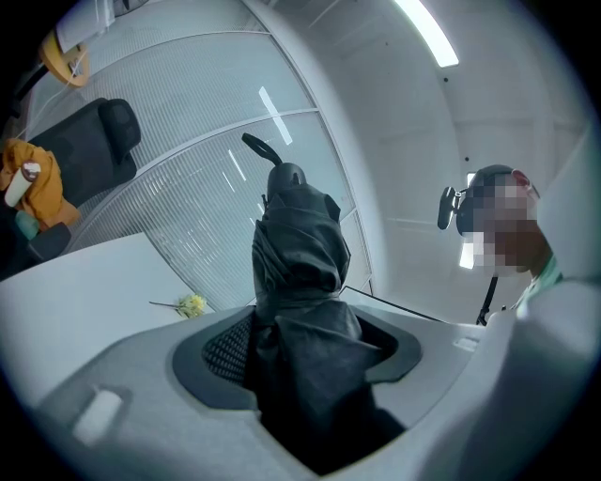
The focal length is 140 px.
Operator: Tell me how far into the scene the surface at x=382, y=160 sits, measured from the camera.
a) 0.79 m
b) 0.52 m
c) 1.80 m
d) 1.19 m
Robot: c) 1.80 m
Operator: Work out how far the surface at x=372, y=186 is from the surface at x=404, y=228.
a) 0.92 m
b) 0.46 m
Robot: a) 0.92 m
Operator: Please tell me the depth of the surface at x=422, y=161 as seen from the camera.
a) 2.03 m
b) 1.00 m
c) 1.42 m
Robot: c) 1.42 m
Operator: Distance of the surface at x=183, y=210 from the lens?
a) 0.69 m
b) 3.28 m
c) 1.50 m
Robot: a) 0.69 m
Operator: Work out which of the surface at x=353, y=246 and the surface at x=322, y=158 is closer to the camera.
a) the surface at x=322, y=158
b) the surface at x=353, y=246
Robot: a) the surface at x=322, y=158
